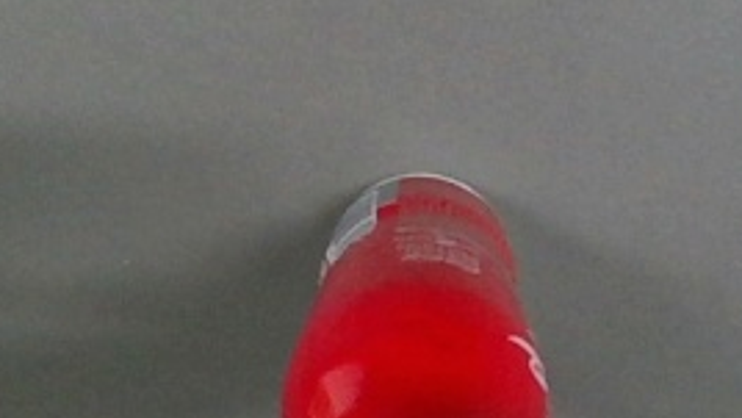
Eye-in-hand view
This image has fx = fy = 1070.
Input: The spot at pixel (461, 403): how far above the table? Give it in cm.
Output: Measured up from the table, the spot at pixel (461, 403) is at 13.4 cm.
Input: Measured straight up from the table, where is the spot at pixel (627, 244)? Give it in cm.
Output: Relative to the table, the height of the spot at pixel (627, 244) is 0.0 cm.
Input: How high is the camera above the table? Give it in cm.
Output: The camera is 29.8 cm above the table.
